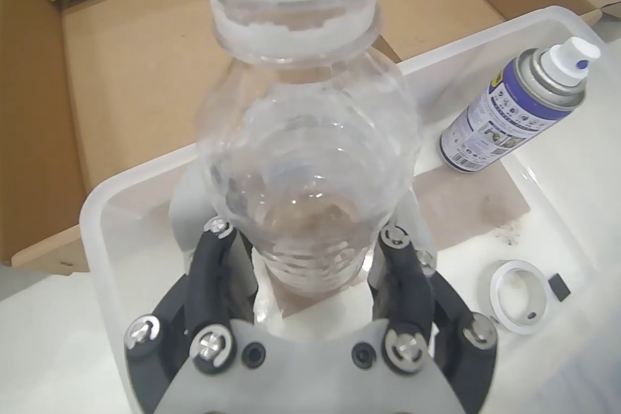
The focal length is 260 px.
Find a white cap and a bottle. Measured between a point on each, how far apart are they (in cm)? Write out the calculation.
White cap: pixel (566, 62), depth ≈ 12.2 cm
Bottle: pixel (539, 88), depth ≈ 13.1 cm
Offset across the image ≈ 1.4 cm
Depth offset = 13.1 − 12.2 = 0.9 cm
Distance = √(offset across the image² + depth offset²) = √(1.4² + 0.9²) = 1.7 cm
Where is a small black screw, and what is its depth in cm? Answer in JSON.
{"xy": [363, 354], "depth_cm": 6.1}
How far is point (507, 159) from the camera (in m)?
0.225
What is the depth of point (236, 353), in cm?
6.0
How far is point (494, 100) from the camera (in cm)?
15.5
